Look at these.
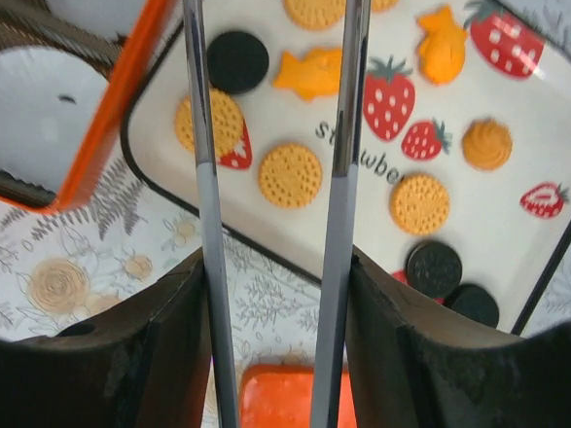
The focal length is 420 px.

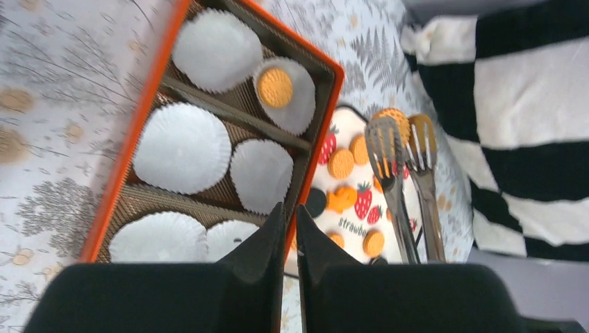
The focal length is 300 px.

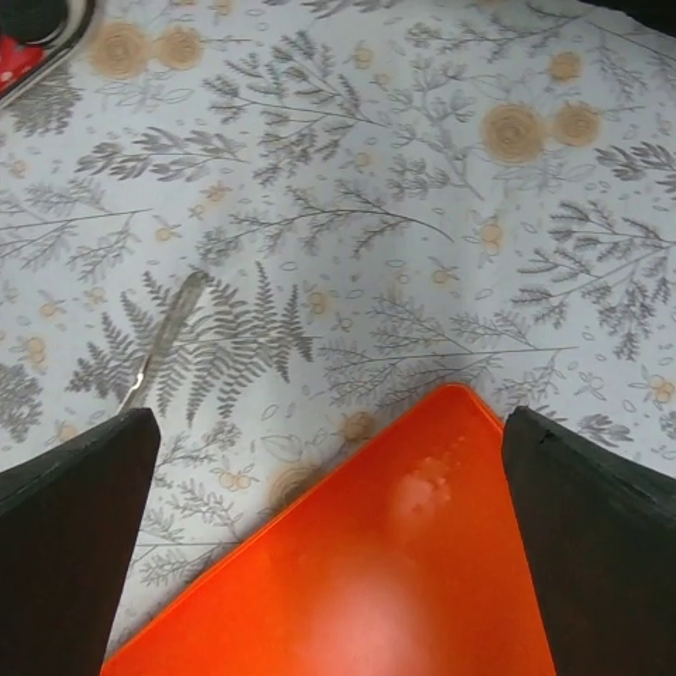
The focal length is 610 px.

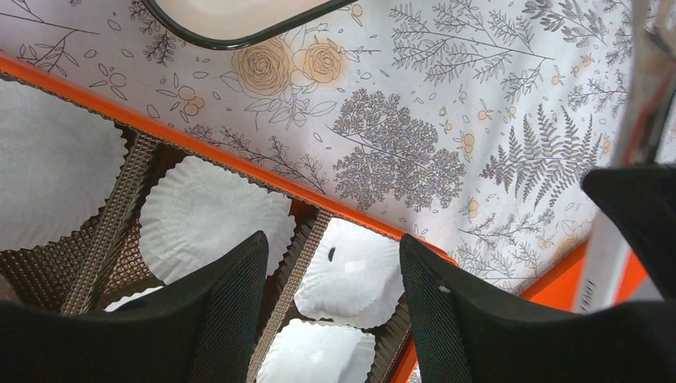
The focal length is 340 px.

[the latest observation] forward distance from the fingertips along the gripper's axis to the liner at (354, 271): 0.049 meters
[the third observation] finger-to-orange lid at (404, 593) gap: 0.260 meters
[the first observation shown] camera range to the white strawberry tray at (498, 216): 0.352 meters
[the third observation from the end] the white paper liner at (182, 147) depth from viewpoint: 0.318 meters
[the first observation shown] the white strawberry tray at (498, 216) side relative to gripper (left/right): Right
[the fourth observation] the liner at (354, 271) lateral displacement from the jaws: 0.014 meters right
